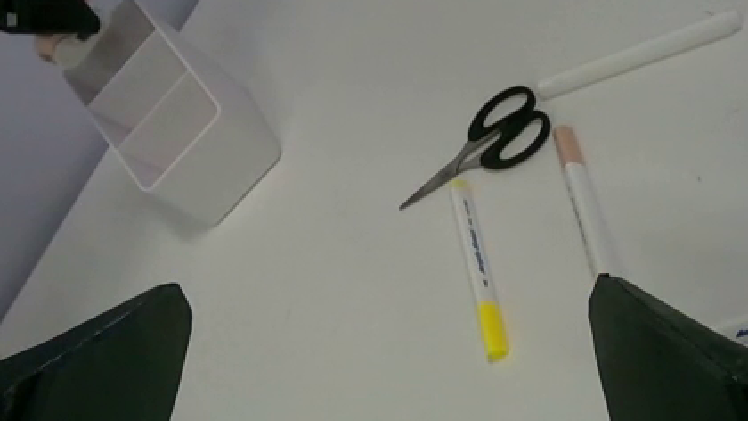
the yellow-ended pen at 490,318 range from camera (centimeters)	39
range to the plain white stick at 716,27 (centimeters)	39
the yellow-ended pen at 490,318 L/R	right
